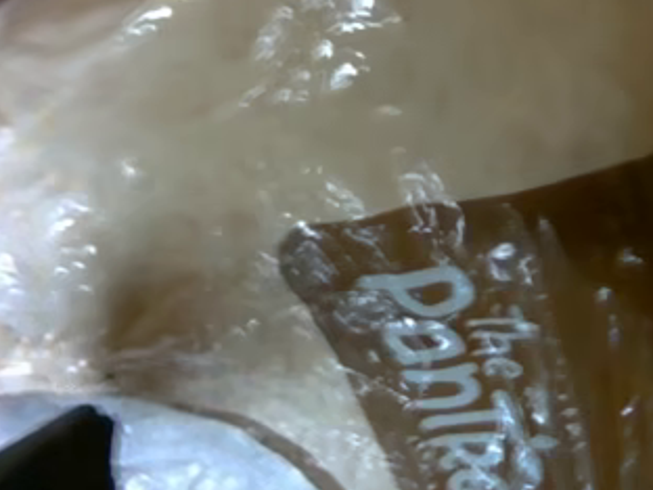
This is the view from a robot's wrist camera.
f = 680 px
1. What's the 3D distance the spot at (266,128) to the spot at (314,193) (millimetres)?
My estimate is 11 mm.
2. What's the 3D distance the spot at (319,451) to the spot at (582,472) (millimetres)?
My estimate is 42 mm.
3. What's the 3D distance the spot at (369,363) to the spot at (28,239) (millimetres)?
My estimate is 59 mm.
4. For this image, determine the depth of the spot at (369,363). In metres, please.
Roughly 0.10 m from the viewpoint.
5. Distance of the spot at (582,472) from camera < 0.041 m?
No.
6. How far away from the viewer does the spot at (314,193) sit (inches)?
4 in from the camera.
